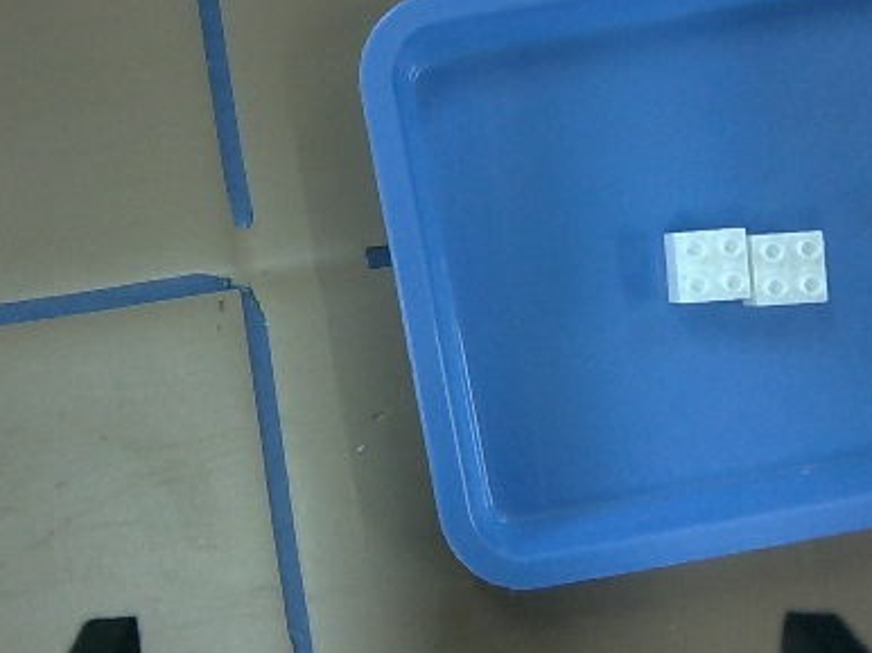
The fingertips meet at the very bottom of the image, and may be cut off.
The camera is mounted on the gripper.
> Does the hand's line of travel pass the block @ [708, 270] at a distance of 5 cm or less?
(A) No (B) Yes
A
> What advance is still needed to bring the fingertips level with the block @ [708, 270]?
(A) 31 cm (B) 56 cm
A
